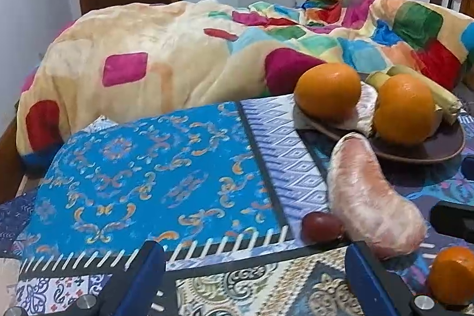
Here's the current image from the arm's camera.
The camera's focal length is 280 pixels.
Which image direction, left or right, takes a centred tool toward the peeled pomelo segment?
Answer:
right
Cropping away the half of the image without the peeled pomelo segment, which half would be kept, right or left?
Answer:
right
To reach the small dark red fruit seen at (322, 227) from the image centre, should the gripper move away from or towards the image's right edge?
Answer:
towards
